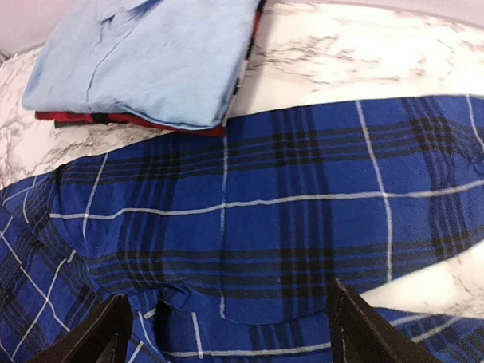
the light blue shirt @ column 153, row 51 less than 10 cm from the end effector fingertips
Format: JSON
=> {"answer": false}
